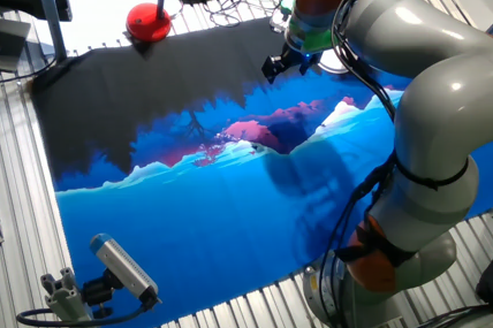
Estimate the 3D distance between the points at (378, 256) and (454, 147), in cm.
28.6
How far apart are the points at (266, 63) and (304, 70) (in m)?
0.13
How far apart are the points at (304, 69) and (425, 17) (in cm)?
52.0
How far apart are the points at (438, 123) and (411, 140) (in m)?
0.05
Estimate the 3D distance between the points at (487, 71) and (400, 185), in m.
0.24
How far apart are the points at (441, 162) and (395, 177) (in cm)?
13.9
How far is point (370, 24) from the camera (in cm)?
85.0
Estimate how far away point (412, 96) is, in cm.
73.0
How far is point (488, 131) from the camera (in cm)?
71.3
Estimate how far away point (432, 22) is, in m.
0.81
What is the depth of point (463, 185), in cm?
80.3
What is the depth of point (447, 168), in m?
0.76
